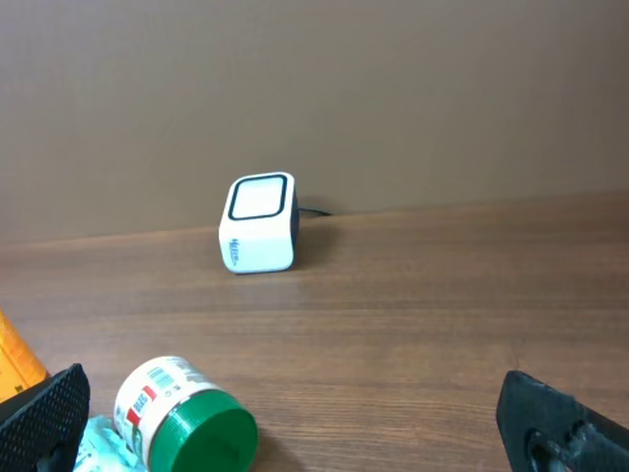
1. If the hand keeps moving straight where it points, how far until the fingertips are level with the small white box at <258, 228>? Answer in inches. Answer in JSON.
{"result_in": 15.2}
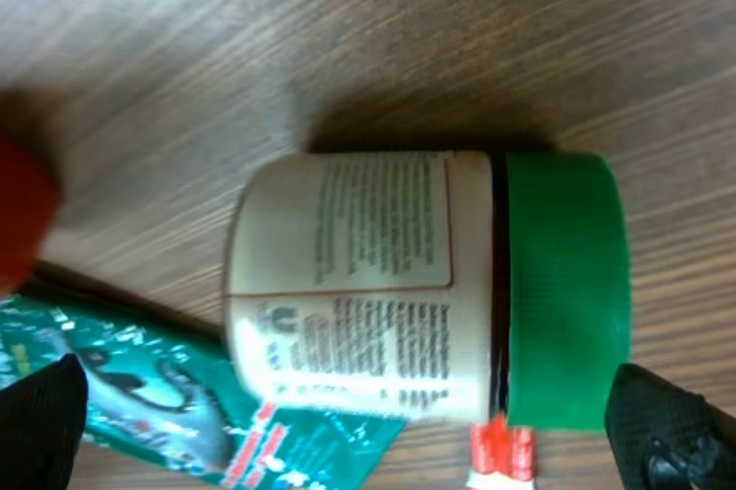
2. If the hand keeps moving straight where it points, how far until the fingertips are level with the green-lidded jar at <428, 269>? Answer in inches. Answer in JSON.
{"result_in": 1.1}
